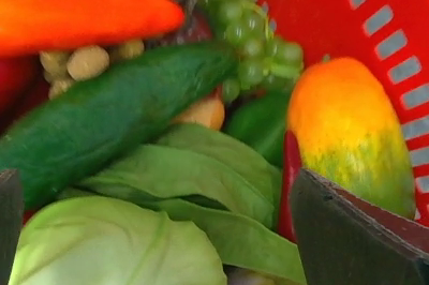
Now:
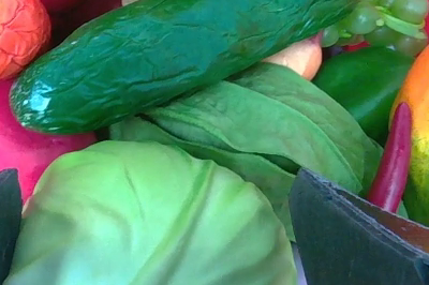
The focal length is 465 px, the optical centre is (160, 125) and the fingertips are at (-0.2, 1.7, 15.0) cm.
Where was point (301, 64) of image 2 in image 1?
[207, 118]
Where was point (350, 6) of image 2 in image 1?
[232, 65]
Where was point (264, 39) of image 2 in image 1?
[165, 105]
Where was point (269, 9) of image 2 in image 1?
[164, 80]
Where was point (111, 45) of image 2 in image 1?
[38, 134]
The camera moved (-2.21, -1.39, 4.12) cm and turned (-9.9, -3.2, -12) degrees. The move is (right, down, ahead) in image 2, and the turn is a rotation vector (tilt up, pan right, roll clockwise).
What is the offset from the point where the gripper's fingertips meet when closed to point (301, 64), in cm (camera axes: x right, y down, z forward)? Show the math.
Same point in image 1: (207, 118)
Lens distortion: small
Without the rotation = (207, 118) rotated by (9.9, 3.2, 12) degrees = (243, 50)
Disparity in x = 243 - 301 = -58 px
Pixels from centre = 243 - 160 = 83 px
Depth = (focal length * move right - pixels from centre * move ahead) / disparity = (465 * (-2.21) - 83 * 4.12) / (-58) = (-1027.65 - 341.96) / (-58) = -1369.61 / (-58) = 23.6 cm
Right of the camera = (x - centre x) * depth / focal length = (301 - 160) * 23.6 / 465 = 7.2 cm
Down from the camera = (y - centre y) * depth / focal length = (64 - 125) * 23.6 / 465 = -3.1 cm
Offset = (right, down, depth) - fingertips = (7.2, -3.1, 23.6) - (-0.2, 1.7, 15.0) = (7.4, -4.8, 8.6) cm
Between the fingers? no
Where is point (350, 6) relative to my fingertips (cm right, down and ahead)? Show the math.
Same point in image 1: (232, 65)
Lens distortion: small
Without the rotation = (232, 65) rotated by (9.9, 3.2, 12) degrees = (282, 0)
Disparity in x = 282 - 350 = -68 px
Pixels from centre = 282 - 160 = 122 px
Depth = (focal length * move right - pixels from centre * move ahead) / disparity = (465 * (-2.21) - 122 * 4.12) / (-68) = (-1027.65 - 502.64) / (-68) = -1530.29 / (-68) = 22.5 cm
Right of the camera = (x - centre x) * depth / focal length = (350 - 160) * 22.5 / 465 = 9.2 cm
Down from the camera = (y - centre y) * depth / focal length = (6 - 125) * 22.5 / 465 = -5.8 cm
Offset = (right, down, depth) - fingertips = (9.2, -5.8, 22.5) - (-0.2, 1.7, 15.0) = (9.4, -7.5, 7.5) cm
Between the fingers? no
